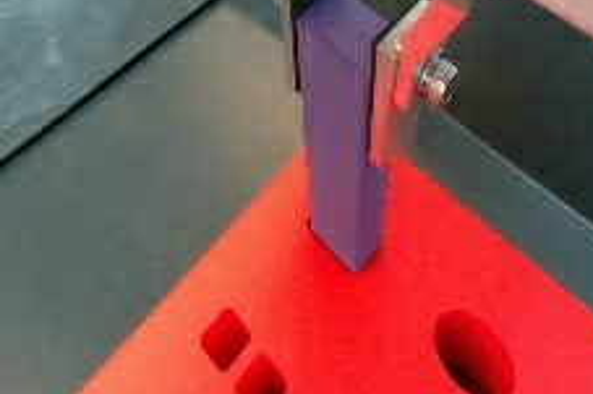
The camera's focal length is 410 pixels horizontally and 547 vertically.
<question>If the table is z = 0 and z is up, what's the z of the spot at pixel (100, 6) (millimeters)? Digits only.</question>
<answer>31</answer>
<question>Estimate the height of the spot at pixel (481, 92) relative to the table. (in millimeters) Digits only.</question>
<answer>25</answer>
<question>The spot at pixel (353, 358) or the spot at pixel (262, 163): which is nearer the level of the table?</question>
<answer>spot at pixel (262, 163)</answer>
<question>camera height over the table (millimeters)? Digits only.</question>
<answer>228</answer>
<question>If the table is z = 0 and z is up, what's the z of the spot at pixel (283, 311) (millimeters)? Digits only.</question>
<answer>49</answer>
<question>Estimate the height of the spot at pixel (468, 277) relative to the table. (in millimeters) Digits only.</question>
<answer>49</answer>
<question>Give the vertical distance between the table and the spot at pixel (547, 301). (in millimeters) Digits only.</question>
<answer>49</answer>
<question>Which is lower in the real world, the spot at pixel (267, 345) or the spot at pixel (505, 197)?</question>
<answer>spot at pixel (505, 197)</answer>
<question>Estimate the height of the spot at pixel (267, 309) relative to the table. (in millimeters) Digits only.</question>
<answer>49</answer>
